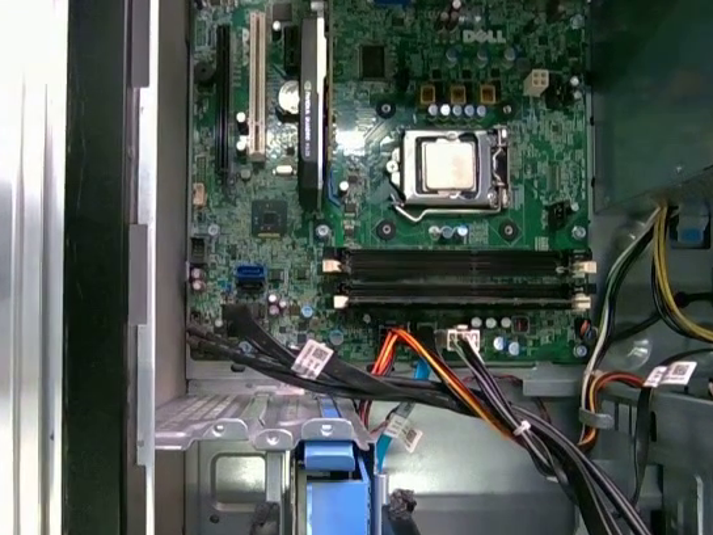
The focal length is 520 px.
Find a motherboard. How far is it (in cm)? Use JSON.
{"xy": [389, 151], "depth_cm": 31.7}
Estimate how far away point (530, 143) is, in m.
0.318
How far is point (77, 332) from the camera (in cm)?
15.7
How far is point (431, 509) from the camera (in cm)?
32.9
